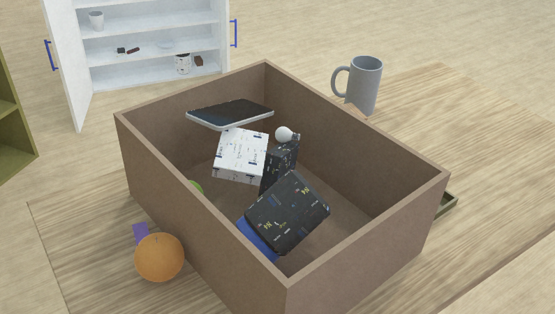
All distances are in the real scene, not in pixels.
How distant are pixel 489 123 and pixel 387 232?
1.890ft

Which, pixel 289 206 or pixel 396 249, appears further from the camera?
pixel 396 249

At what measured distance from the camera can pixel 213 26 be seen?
2535 mm

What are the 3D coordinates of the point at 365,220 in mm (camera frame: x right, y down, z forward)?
(149, 107, 799)

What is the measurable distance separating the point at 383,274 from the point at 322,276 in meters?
0.183

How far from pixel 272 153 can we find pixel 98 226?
0.310m

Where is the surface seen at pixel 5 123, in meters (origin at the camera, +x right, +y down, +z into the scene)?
(-1.108, -0.135, 1.919)

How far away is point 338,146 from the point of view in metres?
0.795

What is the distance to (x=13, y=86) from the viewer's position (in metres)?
1.774

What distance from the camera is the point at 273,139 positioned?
0.944 metres

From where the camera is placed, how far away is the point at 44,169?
6.333ft

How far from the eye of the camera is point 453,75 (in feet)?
3.961

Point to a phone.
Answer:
(229, 114)

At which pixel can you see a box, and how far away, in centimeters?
(278, 163), 71.7 centimeters

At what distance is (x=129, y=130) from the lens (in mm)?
686

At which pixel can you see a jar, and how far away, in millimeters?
(283, 215), 594 millimeters

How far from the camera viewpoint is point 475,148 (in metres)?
0.973

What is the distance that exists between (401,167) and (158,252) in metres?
0.372

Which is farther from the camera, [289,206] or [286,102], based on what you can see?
[286,102]

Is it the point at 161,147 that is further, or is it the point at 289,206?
the point at 161,147
